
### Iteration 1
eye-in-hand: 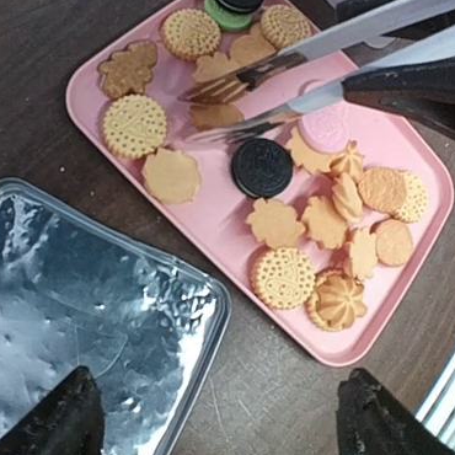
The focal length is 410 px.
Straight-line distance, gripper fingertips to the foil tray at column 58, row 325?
The foil tray at column 58, row 325 is located 19.3 cm from the end effector's fingertips.


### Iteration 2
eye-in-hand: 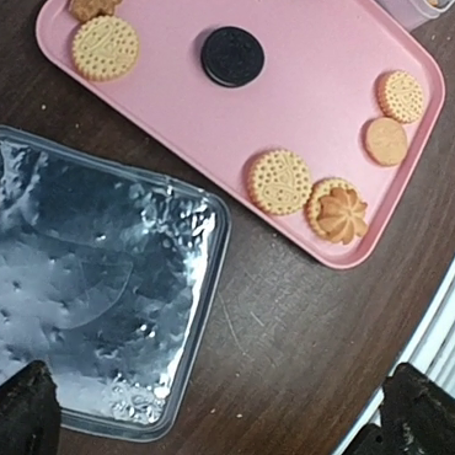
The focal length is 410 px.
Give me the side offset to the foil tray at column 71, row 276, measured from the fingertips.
Seen from the wrist camera, the foil tray at column 71, row 276 is offset from the fingertips by 9.9 cm to the left.

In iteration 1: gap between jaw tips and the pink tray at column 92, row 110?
Measured from the fingertips, the pink tray at column 92, row 110 is 24.0 cm away.

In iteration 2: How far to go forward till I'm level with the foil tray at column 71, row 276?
In the gripper's forward direction, the gap from the tips to the foil tray at column 71, row 276 measures 14.6 cm.

